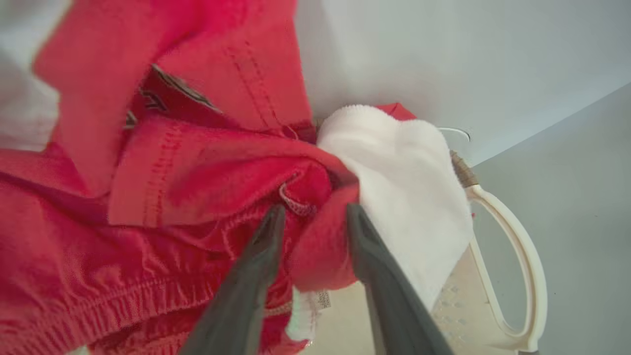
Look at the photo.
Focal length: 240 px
How far is the spot at (x=453, y=137) away from the spot at (x=339, y=17)?
1: 3 in 2: 1 in 3: 2 in 4: 7 in
Answer: 4: 7 in
Tell me the distance from the camera to the spot at (x=339, y=17).
1: 8 in 2: 4 in
Answer: 2: 4 in
What's the depth to the spot at (x=415, y=111)?
1: 7 in 2: 10 in
Answer: 1: 7 in
Could you estimate how far the spot at (x=333, y=39) is from the camera?
1: 4 in 2: 2 in
Answer: 1: 4 in
How distant is the spot at (x=333, y=39) from the spot at (x=415, y=111)? Roughly is fine.
Answer: 3 in.
Is distance camera to the spot at (x=453, y=137) smaller than 5 in?
1: No 2: Yes
Answer: 1: No
